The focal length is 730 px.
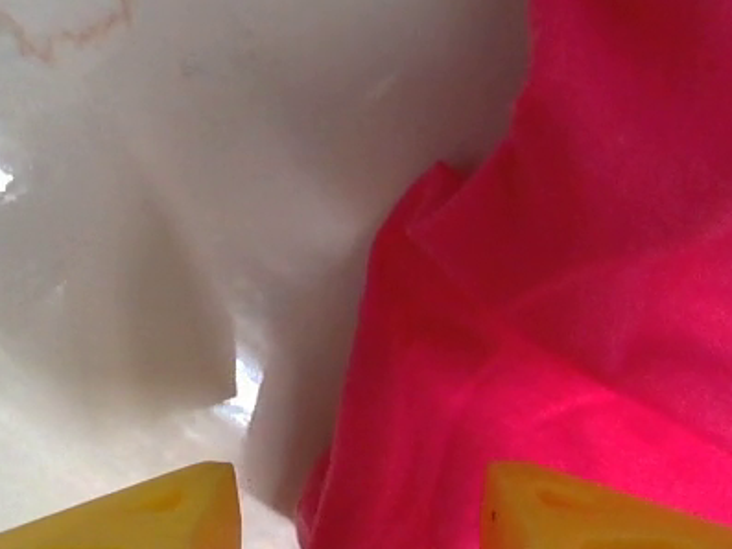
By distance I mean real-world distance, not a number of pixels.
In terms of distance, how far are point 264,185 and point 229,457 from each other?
43 millimetres

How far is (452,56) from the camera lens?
3.53 inches

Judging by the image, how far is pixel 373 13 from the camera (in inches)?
3.37

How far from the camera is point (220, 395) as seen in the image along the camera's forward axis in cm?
10.5

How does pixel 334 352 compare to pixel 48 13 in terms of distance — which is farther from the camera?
pixel 334 352

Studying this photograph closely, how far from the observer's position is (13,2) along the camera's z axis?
0.08 m

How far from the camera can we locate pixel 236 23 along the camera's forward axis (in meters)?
0.08

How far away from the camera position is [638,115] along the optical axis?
0.235 ft

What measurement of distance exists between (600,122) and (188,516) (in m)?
0.06

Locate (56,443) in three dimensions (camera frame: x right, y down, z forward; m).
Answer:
(-0.044, 0.024, 0.104)

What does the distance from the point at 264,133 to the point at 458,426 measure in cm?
4.5

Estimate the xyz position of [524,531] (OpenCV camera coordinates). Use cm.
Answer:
(1.6, 2.6, 7.6)

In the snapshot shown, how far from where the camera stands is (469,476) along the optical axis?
98mm

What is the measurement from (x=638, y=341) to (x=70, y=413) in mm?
77

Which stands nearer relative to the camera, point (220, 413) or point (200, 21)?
point (200, 21)

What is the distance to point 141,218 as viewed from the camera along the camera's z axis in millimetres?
92

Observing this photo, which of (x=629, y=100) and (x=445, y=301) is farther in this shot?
(x=445, y=301)

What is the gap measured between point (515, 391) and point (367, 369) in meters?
0.02

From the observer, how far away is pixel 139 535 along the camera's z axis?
0.07 m

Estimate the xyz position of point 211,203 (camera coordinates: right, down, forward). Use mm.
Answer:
(-20, -9, 92)
